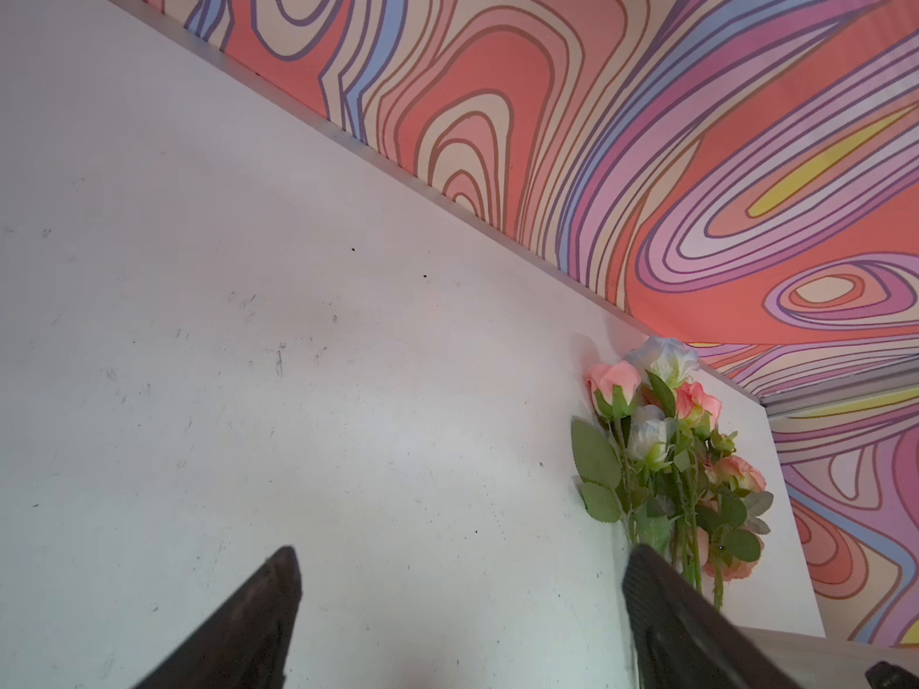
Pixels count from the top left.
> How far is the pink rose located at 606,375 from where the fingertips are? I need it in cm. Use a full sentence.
The Euclidean distance from the gripper fingertips to the pink rose located at 606,375 is 36.5cm.
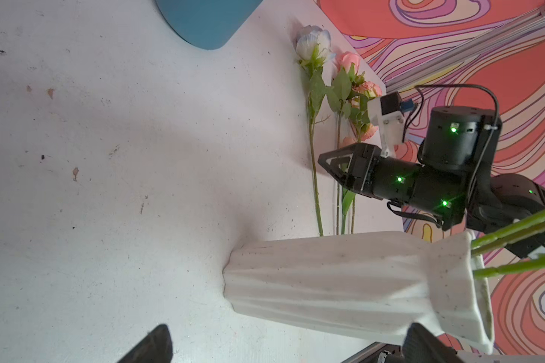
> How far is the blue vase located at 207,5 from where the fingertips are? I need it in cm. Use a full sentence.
The Euclidean distance from the gripper fingertips to the blue vase located at 207,5 is 30.3cm.
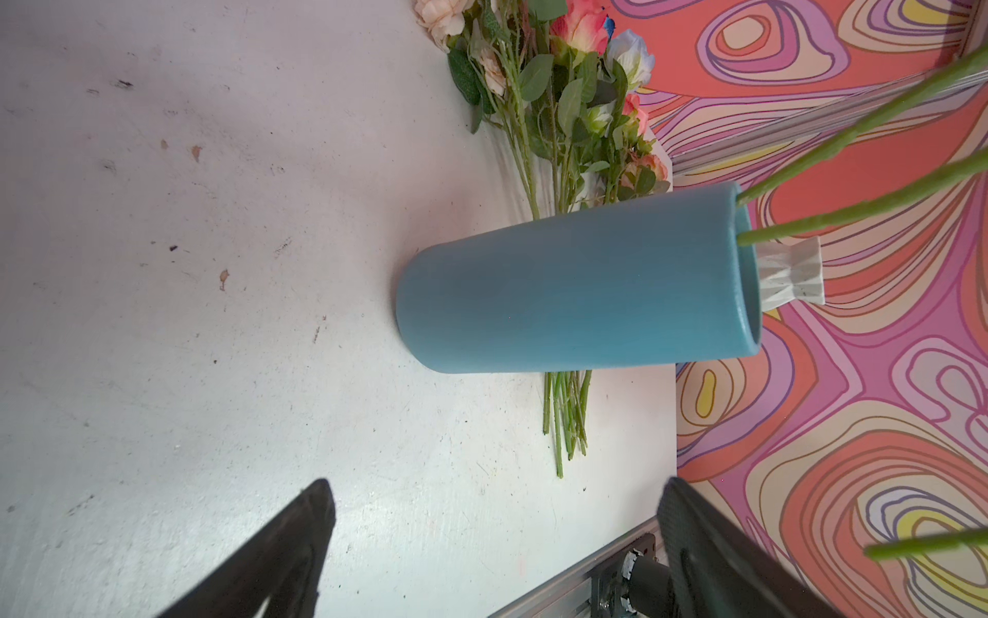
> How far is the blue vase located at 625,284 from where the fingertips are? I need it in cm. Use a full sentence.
The Euclidean distance from the gripper fingertips to the blue vase is 9.6cm.
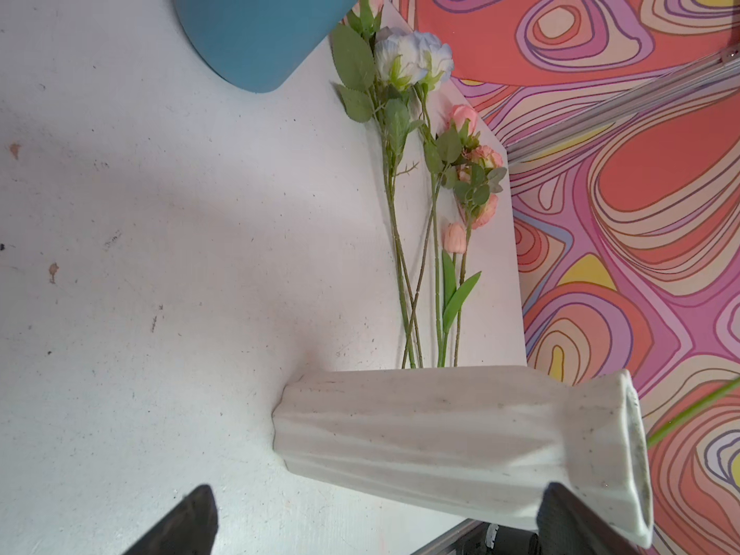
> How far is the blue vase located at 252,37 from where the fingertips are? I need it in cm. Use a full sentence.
The Euclidean distance from the gripper fingertips to the blue vase located at 252,37 is 29.9cm.
